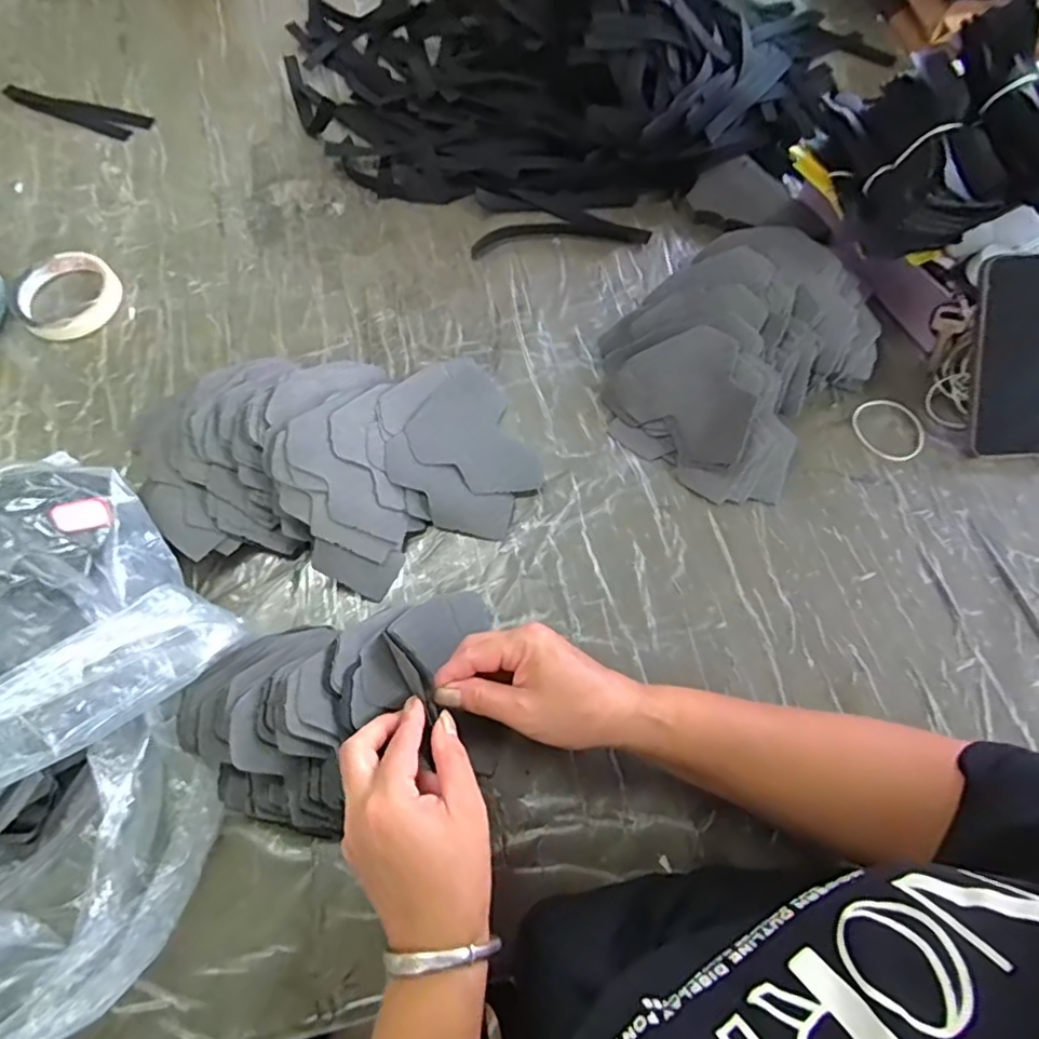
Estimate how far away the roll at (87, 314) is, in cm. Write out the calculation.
Edges: (14, 297), (123, 297)
Real size ≈ 10.2 cm
Apparent size = 123 − 14 = 109 px
Focal length ≈ 630 px
Depth = focal length × real size ÷ apparent size = 630 × 10.2 ÷ 109 = 59.0 cm
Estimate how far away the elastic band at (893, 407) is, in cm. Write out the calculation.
Edges: (852, 431), (925, 431)
Real size ≈ 6.2 cm
Apparent size = 925 − 852 = 73 px
Depth = focal length × real size ÷ apparent size = 630 × 6.2 ÷ 73 = 53.5 cm
